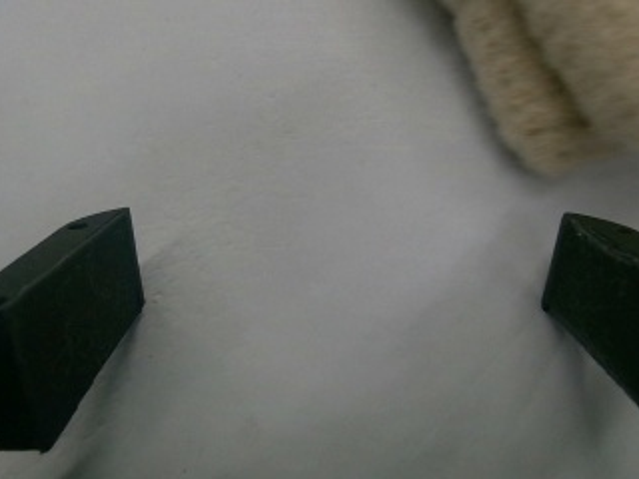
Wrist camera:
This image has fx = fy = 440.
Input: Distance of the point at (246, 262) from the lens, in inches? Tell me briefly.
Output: 4.0 inches, roughly.
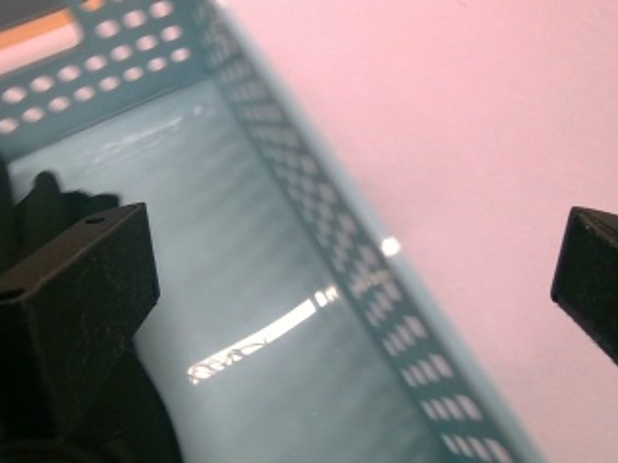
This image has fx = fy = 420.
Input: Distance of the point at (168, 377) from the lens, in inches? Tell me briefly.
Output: 8.0 inches, roughly.
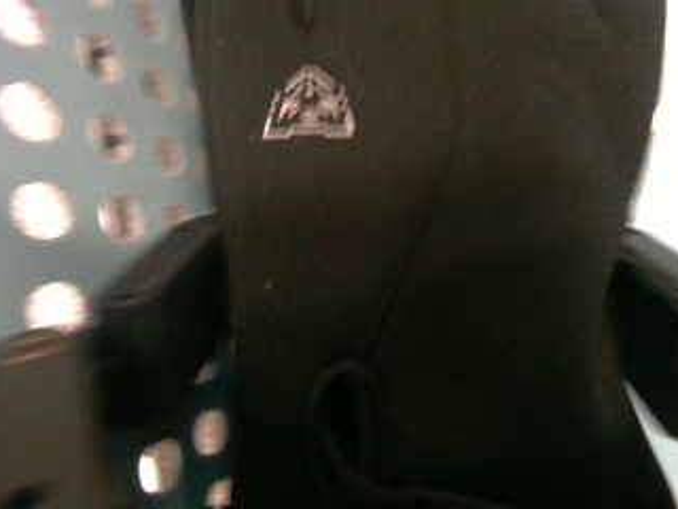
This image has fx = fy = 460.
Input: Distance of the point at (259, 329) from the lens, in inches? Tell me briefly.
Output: 3.5 inches, roughly.
